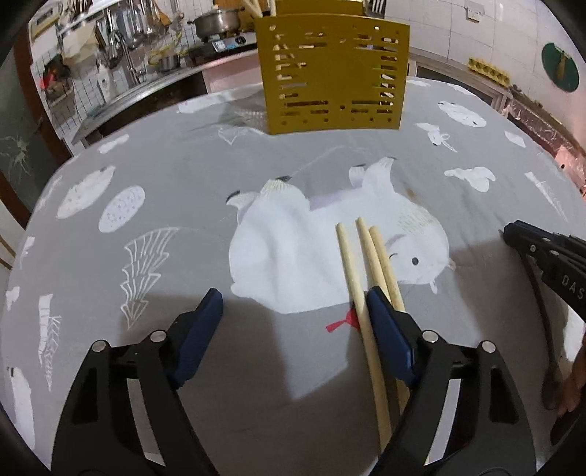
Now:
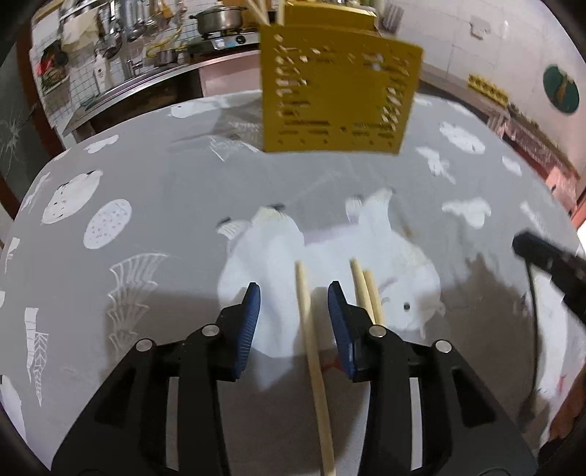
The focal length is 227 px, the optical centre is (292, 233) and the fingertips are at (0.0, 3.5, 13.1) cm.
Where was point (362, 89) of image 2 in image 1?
[357, 68]
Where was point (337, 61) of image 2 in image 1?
[330, 44]
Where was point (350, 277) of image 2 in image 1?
[356, 236]
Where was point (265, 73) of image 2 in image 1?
[263, 61]
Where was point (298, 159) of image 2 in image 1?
[302, 138]
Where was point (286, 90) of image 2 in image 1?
[284, 74]
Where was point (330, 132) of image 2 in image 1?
[330, 111]
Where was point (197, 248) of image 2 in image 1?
[209, 219]
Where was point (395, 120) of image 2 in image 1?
[391, 96]
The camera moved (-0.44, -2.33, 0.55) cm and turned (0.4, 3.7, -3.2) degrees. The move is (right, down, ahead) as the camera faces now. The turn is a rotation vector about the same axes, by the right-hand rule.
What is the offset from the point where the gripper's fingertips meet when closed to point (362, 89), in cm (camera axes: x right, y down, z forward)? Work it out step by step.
In image 1: (357, 68)
Lens distortion: too large to triangulate
Depth by eye ≈ 16.9 cm
Right of the camera ≈ 6.4 cm
Down from the camera ≈ -13.1 cm
Offset = (right, down, depth) − fingertips = (6.4, -13.1, 16.9) − (0.0, 3.5, 13.1) = (6.4, -16.6, 3.8) cm
Between the fingers? no
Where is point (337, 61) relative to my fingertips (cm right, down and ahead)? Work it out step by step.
In image 1: (330, 44)
Lens distortion: too large to triangulate
Depth by eye ≈ 14.8 cm
Right of the camera ≈ 3.8 cm
Down from the camera ≈ -14.5 cm
Offset = (right, down, depth) − fingertips = (3.8, -14.5, 14.8) − (0.0, 3.5, 13.1) = (3.8, -18.0, 1.7) cm
Between the fingers? no
